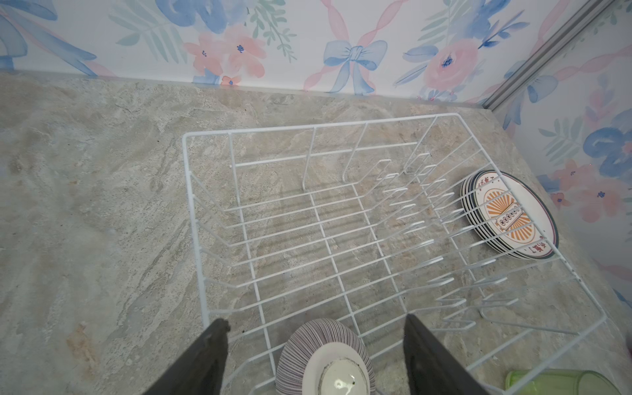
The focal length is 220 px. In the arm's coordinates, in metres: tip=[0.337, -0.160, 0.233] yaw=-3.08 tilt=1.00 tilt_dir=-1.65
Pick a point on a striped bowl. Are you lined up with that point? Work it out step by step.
Striped bowl: pixel (325, 355)
Where the gripper would land if lowered vertically: (270, 336)
Error right in the image ≈ 0.051 m
Error up in the image ≈ -0.017 m
Image right, in the arm's axes = (cos(yaw), sin(yaw)) = (cos(-3.08), sin(-3.08)) = (-0.998, -0.062)
Image up, in the arm's axes = (-sin(yaw), cos(yaw)) = (0.062, -0.998)
Move = error right × image right + error up × image up = 0.051 × (-0.998, -0.062) + (-0.017) × (0.062, -0.998) = (-0.052, 0.014) m
Goal = tip + move = (0.337, -0.160) + (-0.052, 0.014) = (0.285, -0.146) m
Length of the move = √((-0.052)² + 0.014²) = 0.054 m
Lined up (within 0.02 m)? 0.054 ≥ 0.02, so no
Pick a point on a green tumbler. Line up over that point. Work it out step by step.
Green tumbler: pixel (560, 381)
Where the gripper would land if lowered vertically: (270, 336)
Error right in the image ≈ 0.350 m
Error up in the image ≈ -0.047 m
Image right, in the arm's axes = (cos(yaw), sin(yaw)) = (cos(-3.08), sin(-3.08)) = (-0.998, -0.062)
Image up, in the arm's axes = (-sin(yaw), cos(yaw)) = (0.062, -0.998)
Move = error right × image right + error up × image up = 0.350 × (-0.998, -0.062) + (-0.047) × (0.062, -0.998) = (-0.352, 0.025) m
Goal = tip + move = (0.337, -0.160) + (-0.352, 0.025) = (-0.015, -0.135) m
Length of the move = √((-0.352)² + 0.025²) = 0.353 m
Already lined up (within 0.02 m)? 0.353 ≥ 0.02, so no
